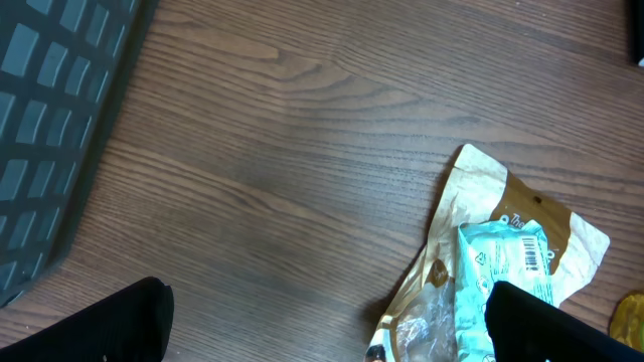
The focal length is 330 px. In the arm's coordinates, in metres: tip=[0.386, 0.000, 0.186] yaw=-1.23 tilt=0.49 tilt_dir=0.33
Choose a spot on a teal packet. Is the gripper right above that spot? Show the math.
Teal packet: pixel (501, 250)
Where the gripper would land: (320, 227)
Error right in the picture ≈ 0.133 m
Error up in the picture ≈ -0.011 m
Picture right, in the arm's axes = (cos(yaw), sin(yaw)) = (cos(-1.23), sin(-1.23)) = (0.334, -0.942)
Picture up, in the arm's axes = (-sin(yaw), cos(yaw)) = (0.942, 0.334)
Move = error right × picture right + error up × picture up = 0.133 × (0.334, -0.942) + (-0.011) × (0.942, 0.334) = (0.034, -0.129) m
New position = tip + move = (0.386, 0.000) + (0.034, -0.129) = (0.420, -0.129) m
Length of the move = √(0.034² + (-0.129)²) = 0.133 m
Lined up (within 0.02 m)? 0.133 ≥ 0.02, so no
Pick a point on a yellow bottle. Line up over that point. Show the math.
Yellow bottle: pixel (627, 323)
Where the gripper would land: (320, 227)
Error right in the picture ≈ 0.262 m
Error up in the picture ≈ -0.079 m
Picture right, in the arm's axes = (cos(yaw), sin(yaw)) = (cos(-1.23), sin(-1.23)) = (0.334, -0.942)
Picture up, in the arm's axes = (-sin(yaw), cos(yaw)) = (0.942, 0.334)
Move = error right × picture right + error up × picture up = 0.262 × (0.334, -0.942) + (-0.079) × (0.942, 0.334) = (0.013, -0.273) m
New position = tip + move = (0.386, 0.000) + (0.013, -0.273) = (0.399, -0.273) m
Length of the move = √(0.013² + (-0.273)²) = 0.273 m
Lined up to begin with (within 0.02 m)? 0.273 ≥ 0.02, so no
